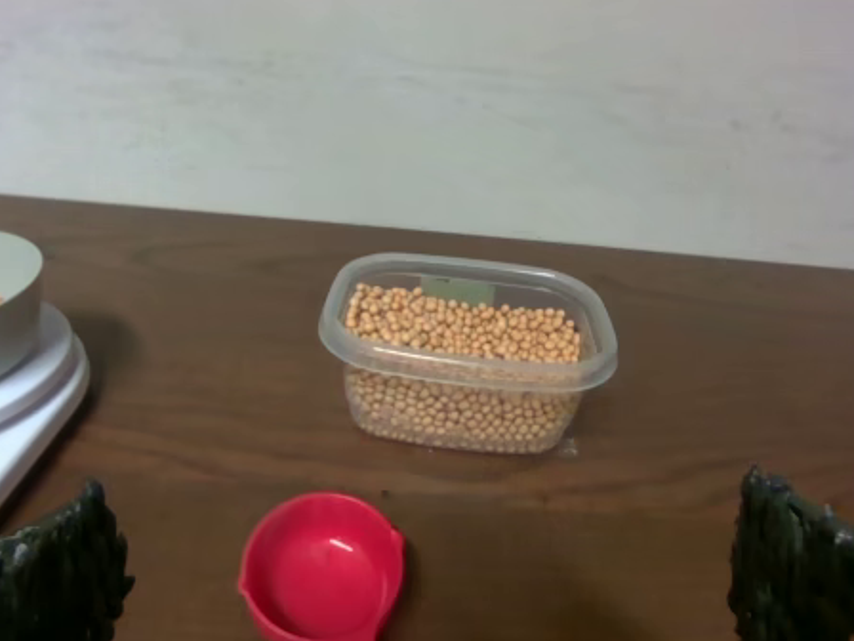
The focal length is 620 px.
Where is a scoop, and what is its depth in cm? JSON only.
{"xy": [321, 575], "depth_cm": 26.2}
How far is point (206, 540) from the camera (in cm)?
28.8
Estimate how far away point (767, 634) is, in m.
0.081
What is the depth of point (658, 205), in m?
0.607
